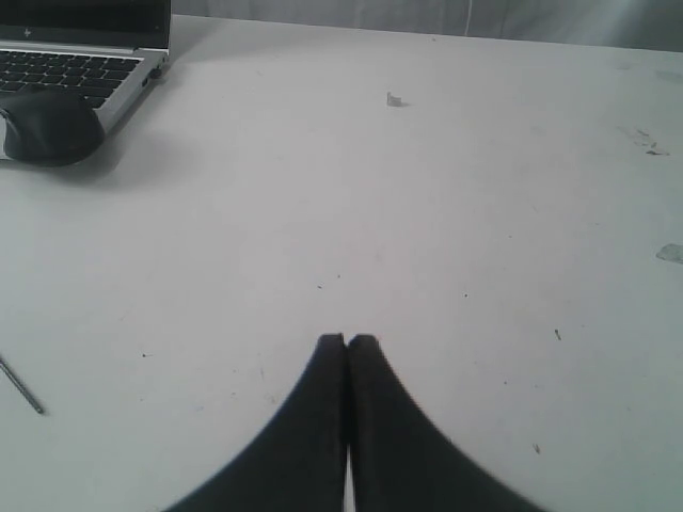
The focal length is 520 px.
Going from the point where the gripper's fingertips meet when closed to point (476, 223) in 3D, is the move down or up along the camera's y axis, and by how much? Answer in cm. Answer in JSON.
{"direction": "up", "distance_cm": 3.8}

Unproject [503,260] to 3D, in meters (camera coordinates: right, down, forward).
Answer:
(0.106, 0.018, 0.342)

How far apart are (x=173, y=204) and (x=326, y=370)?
30.3 cm

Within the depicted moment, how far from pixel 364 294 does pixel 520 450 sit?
116mm

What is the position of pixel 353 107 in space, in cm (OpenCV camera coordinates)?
(1.4, -12.0, 50.5)

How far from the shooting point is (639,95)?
54.9 cm

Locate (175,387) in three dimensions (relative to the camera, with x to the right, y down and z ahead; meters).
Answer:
(-0.080, 0.076, 0.257)

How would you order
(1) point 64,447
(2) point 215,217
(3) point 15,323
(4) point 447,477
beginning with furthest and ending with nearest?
(2) point 215,217, (3) point 15,323, (1) point 64,447, (4) point 447,477

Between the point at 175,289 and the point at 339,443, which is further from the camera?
the point at 175,289

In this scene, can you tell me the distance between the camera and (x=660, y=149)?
463mm

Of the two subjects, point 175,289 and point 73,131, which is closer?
point 175,289

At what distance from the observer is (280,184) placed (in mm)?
399

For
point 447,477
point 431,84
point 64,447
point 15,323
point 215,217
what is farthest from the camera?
point 431,84

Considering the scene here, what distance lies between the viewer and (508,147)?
0.456 metres

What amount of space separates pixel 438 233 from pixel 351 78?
0.851ft

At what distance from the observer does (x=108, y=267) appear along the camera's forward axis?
321mm

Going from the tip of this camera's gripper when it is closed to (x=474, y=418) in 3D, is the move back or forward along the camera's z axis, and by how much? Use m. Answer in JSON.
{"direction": "forward", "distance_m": 0.132}

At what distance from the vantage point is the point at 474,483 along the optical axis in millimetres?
65

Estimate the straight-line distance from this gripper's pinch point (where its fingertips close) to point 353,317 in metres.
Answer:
0.179

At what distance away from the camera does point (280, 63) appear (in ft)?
1.906

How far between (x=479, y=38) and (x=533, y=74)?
116mm

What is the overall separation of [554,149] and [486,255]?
16.7cm

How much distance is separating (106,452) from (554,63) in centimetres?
59.2

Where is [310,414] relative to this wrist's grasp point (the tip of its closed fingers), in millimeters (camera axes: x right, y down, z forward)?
(-6, -3, -37)

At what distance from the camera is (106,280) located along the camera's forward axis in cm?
31.2

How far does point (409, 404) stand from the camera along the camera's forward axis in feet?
0.278

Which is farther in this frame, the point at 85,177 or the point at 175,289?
the point at 85,177
